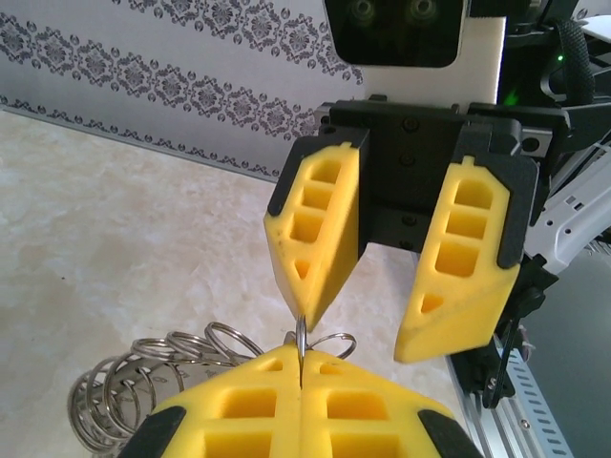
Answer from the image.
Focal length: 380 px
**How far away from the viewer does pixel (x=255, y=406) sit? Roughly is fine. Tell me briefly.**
Pixel (x=255, y=406) appears at a camera distance of 7 centimetres.

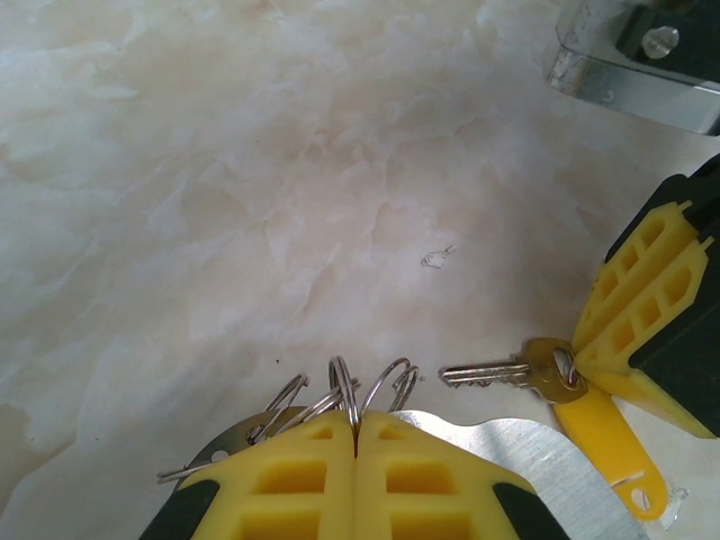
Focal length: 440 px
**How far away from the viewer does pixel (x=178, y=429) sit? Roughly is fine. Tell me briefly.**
Pixel (x=178, y=429) appears at a camera distance of 14 centimetres.

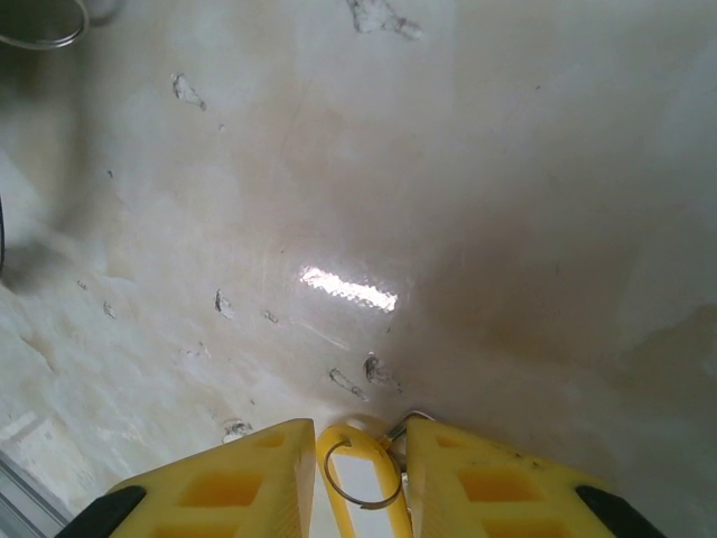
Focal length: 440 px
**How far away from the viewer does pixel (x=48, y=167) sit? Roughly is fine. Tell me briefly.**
Pixel (x=48, y=167) appears at a camera distance of 14 centimetres.

